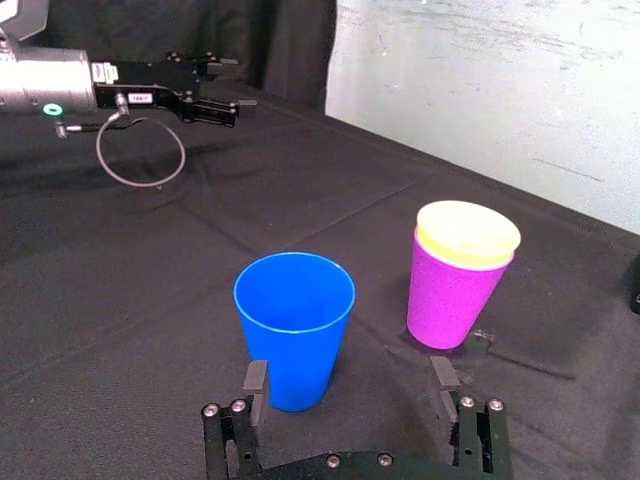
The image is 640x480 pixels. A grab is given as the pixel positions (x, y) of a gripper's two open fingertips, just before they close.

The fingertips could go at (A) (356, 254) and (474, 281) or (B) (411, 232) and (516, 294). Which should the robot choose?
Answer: B

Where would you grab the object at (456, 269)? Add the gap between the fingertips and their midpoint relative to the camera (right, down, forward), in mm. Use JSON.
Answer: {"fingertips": [[395, 245], [521, 283]], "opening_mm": 85, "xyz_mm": [89, 12, 267]}

